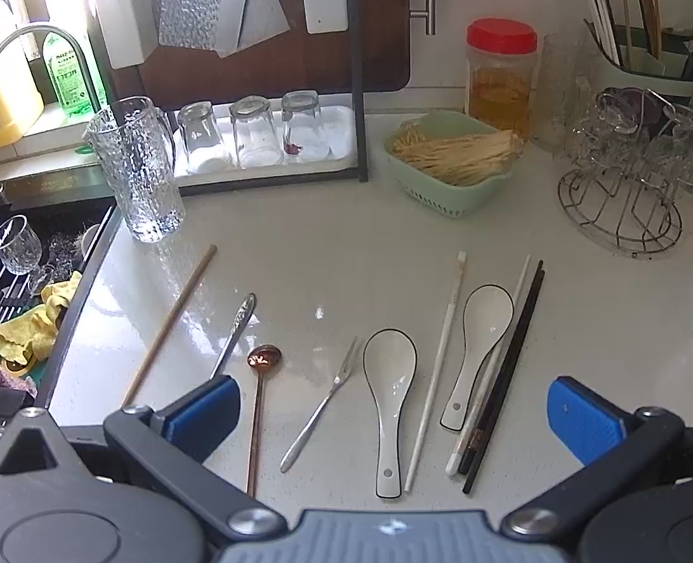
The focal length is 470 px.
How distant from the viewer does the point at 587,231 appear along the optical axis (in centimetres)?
49.7

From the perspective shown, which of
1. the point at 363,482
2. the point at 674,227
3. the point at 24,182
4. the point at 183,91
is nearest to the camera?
the point at 363,482

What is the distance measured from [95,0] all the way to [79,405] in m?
0.41

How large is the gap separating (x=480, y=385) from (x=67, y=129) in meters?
0.78

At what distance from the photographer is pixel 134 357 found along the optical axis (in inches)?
17.05

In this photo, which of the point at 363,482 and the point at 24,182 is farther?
the point at 24,182

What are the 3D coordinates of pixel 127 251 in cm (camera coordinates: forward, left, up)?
(53.7, 26.8, 3.5)

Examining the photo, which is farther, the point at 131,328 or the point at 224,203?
the point at 224,203

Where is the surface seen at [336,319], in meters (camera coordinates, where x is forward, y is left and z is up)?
(0.448, 0.009, -0.036)

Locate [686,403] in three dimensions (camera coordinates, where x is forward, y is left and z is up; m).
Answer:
(0.344, -0.309, -0.116)

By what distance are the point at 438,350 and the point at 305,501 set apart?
0.17 m

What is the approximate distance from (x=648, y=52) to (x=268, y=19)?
511 millimetres

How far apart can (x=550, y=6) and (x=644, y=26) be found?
0.459 feet

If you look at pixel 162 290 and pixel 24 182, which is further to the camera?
pixel 24 182

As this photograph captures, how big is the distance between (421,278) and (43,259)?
559 mm

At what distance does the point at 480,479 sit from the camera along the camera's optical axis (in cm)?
33.2

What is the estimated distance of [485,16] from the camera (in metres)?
0.57

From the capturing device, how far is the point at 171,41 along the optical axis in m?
0.45

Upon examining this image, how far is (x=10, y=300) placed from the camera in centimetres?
59.4

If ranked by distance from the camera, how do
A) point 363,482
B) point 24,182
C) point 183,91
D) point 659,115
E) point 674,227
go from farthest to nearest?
1. point 24,182
2. point 183,91
3. point 674,227
4. point 659,115
5. point 363,482

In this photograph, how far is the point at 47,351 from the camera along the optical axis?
20.28 inches

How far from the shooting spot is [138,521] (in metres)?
0.06

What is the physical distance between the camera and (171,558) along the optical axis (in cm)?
5.1
